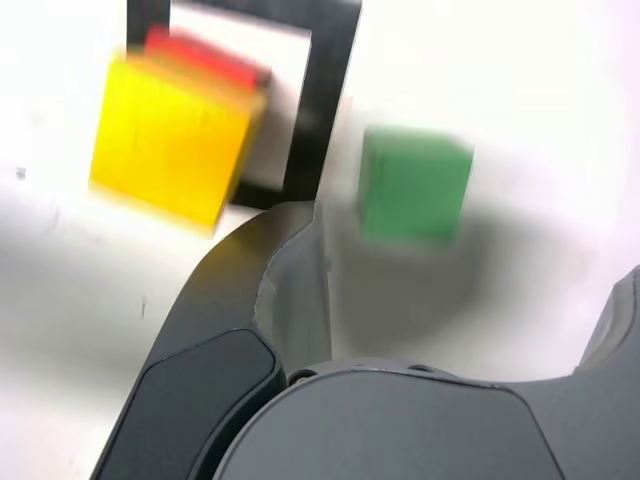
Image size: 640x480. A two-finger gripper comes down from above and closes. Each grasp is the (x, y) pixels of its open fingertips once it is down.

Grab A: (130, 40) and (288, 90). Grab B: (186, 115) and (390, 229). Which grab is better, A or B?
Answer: A

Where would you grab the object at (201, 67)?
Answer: [[170, 223], [208, 9]]

